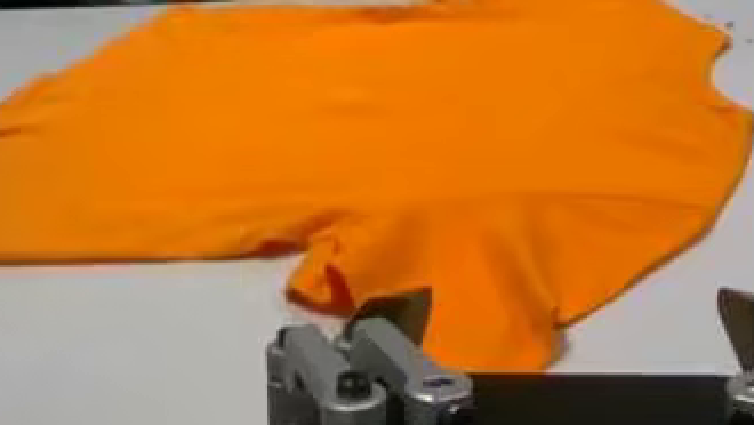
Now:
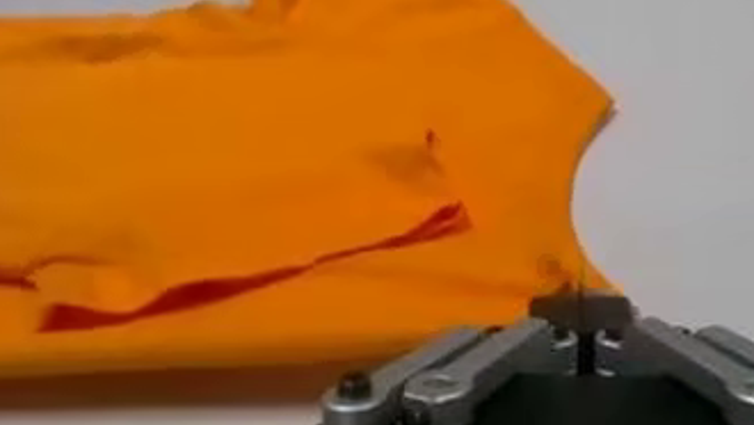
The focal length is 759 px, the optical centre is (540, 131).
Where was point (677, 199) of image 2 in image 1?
out of view
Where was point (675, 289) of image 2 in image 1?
out of view
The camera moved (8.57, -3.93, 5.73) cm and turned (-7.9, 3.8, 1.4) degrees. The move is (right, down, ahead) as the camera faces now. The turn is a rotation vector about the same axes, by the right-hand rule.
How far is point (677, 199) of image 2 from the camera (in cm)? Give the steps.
In image 1: out of view, so can't triangulate
Estimated depth ≈ 31.4 cm
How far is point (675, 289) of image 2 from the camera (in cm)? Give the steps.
In image 1: out of view, so can't triangulate
Estimated depth ≈ 27.3 cm
